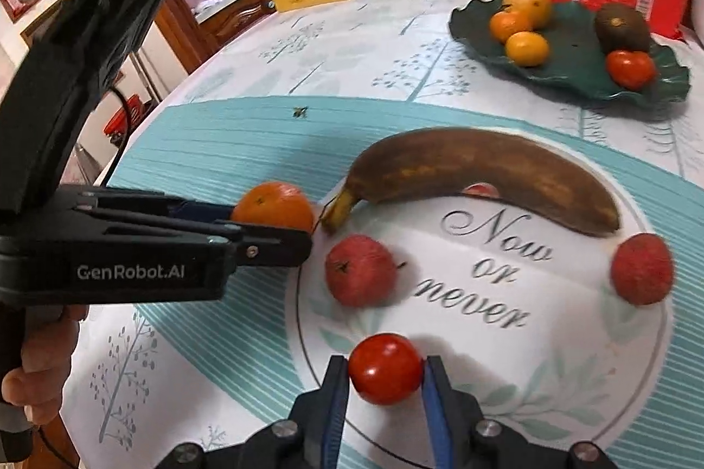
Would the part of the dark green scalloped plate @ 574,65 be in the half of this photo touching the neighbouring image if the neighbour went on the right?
yes
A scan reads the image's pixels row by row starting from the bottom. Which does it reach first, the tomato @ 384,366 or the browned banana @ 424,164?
the tomato
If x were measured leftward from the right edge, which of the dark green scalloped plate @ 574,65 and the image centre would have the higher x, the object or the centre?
the centre
